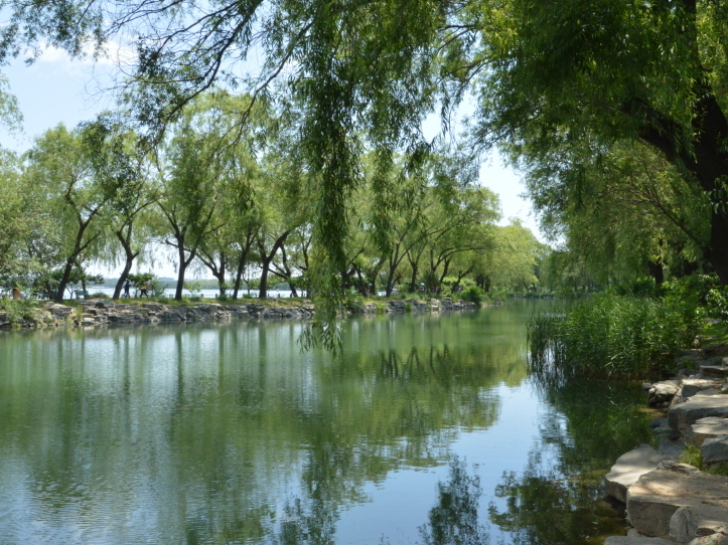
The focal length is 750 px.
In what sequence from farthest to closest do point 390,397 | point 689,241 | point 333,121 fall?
point 689,241
point 390,397
point 333,121

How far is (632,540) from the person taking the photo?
4.68m

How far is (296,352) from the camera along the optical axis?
64.7 ft

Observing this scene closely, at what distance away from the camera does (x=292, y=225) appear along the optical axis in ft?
25.7

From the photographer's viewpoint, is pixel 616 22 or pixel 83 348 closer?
pixel 616 22

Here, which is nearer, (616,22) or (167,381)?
(616,22)

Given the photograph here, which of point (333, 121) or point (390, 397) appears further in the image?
point (390, 397)

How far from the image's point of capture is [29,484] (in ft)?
25.3

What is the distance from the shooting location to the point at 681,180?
12.0 m

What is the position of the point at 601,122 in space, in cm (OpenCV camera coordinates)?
(219, -139, 674)

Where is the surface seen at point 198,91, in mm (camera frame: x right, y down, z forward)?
(-1449, -1603, 6664)

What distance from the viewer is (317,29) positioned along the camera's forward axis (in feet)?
17.3

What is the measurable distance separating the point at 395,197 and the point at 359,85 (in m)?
0.99

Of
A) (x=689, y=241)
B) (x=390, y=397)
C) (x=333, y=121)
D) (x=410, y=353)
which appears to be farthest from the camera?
(x=410, y=353)

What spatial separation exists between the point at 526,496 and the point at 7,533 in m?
4.56

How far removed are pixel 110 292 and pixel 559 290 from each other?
163 ft

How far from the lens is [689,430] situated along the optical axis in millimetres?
7543

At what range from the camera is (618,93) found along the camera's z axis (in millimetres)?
5886

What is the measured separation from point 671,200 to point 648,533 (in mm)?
9642

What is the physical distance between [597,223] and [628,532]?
33.3ft

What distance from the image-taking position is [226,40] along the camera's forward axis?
661 centimetres

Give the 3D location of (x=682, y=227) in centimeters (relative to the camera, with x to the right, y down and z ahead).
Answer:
(591, -83, 1348)

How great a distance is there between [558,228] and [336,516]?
1268 centimetres
